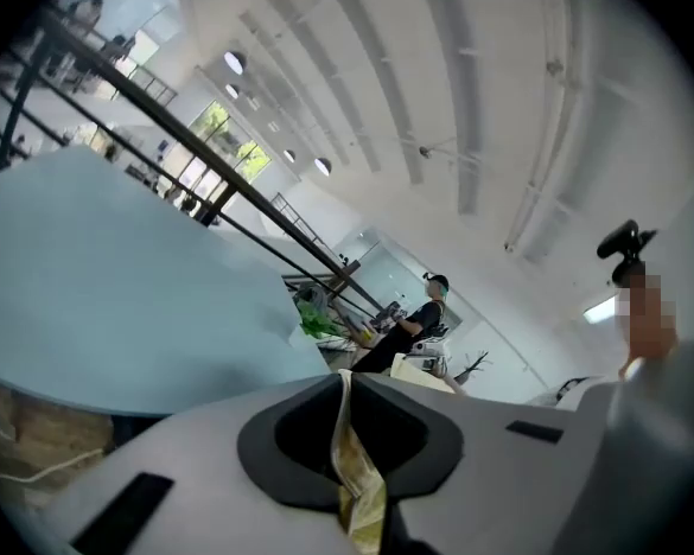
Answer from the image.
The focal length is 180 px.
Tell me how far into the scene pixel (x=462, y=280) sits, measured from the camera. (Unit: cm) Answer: 347.5
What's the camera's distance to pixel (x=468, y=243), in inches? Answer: 136.2
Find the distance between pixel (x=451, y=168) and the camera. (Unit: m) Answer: 2.724
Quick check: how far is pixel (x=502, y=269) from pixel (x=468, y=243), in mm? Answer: 913
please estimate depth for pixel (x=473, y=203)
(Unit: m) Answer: 2.888
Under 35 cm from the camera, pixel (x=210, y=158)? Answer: No.
